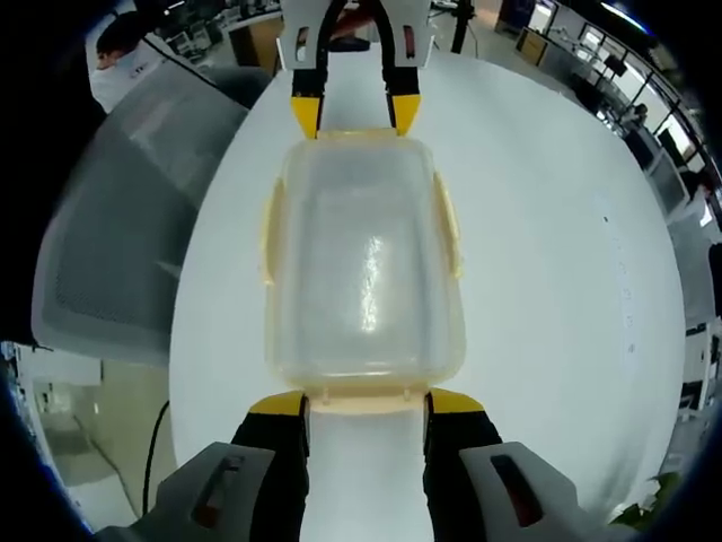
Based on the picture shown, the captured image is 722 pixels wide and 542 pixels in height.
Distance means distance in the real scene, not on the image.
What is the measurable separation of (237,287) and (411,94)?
0.724ft

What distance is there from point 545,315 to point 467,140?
23.6cm

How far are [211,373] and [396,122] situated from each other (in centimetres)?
27.0

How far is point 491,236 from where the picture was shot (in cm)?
21.7

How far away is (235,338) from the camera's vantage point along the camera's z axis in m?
0.19

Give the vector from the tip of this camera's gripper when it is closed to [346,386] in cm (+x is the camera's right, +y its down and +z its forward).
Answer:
(-2.1, -0.1, -1.6)

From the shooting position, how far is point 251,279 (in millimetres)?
205

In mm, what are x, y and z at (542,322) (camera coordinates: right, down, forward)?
(179, 44, 192)

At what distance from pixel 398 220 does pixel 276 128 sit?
0.23 m

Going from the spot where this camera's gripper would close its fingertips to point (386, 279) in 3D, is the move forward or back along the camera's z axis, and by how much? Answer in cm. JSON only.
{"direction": "forward", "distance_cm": 4.6}

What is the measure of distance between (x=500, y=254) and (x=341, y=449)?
0.768 ft

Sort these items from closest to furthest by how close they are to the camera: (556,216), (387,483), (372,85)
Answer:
(387,483) < (556,216) < (372,85)

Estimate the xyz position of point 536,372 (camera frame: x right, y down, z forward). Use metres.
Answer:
(0.168, 0.092, 0.178)

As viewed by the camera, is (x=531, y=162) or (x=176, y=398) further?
(x=531, y=162)

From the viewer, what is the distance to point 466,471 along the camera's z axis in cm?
4.5

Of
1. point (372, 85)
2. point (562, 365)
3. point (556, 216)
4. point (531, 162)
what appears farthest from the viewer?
point (372, 85)

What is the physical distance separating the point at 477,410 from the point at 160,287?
1.101 feet

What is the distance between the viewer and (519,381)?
0.579ft

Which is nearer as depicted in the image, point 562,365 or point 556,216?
point 562,365

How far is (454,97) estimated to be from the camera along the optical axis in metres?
0.29

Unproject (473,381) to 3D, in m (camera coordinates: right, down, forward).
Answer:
(0.093, 0.089, 0.179)

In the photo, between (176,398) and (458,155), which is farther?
(458,155)

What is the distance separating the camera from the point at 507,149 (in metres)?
0.26

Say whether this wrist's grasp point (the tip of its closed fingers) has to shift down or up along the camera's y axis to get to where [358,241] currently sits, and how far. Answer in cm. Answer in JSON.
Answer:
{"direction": "up", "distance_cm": 8.4}

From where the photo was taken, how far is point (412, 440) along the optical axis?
16.5 cm

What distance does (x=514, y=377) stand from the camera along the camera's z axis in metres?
0.18

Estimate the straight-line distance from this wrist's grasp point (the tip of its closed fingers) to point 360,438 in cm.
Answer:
8.8
